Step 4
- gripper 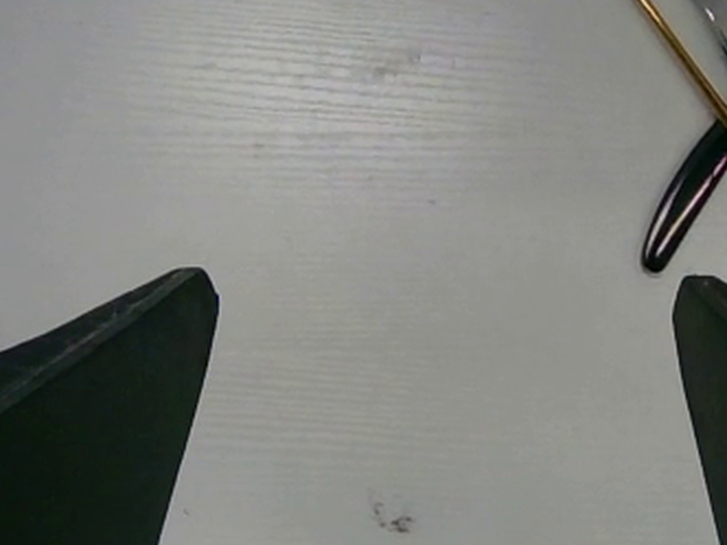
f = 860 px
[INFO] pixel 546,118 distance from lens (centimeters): 35.2
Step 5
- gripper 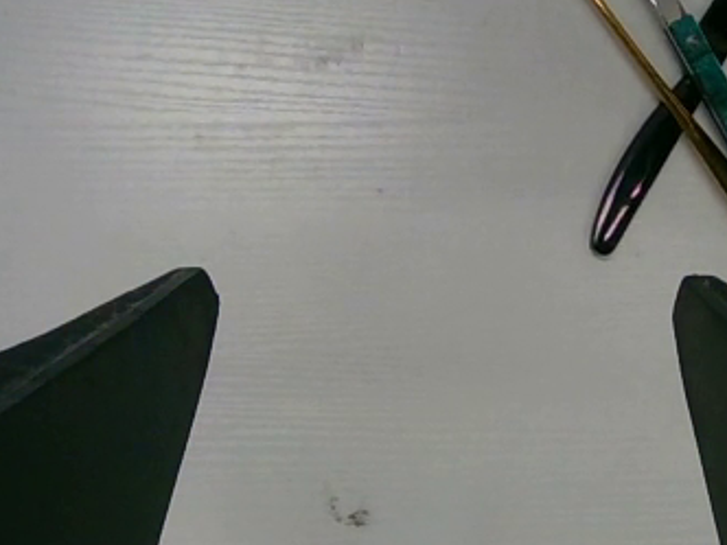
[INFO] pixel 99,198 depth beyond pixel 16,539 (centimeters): 25.4
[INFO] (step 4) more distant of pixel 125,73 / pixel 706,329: pixel 125,73
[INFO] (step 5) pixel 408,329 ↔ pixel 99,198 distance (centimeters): 13.2
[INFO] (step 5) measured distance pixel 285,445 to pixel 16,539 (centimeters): 25.3
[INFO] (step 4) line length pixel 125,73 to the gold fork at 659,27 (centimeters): 22.6
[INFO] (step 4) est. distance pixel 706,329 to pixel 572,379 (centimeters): 22.4
